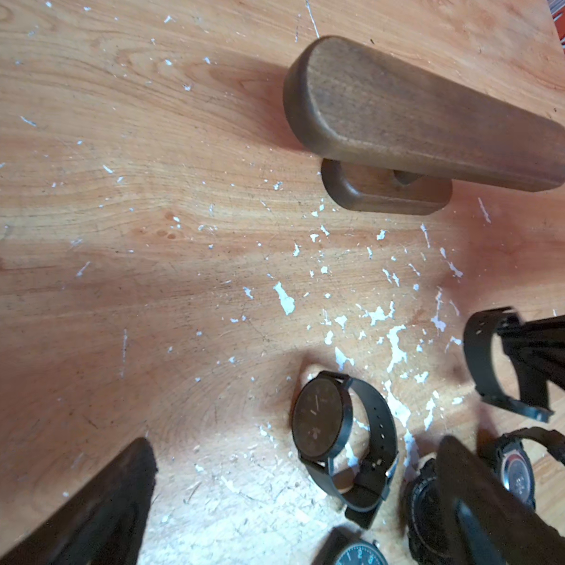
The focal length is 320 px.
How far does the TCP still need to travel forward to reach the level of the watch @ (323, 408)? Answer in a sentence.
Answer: Depth-wise, along the approach, the watch @ (323, 408) lies in front of the fingers by 2 inches.
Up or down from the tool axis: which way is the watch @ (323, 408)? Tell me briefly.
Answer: Shift down.
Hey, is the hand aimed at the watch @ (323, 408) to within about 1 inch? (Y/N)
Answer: N
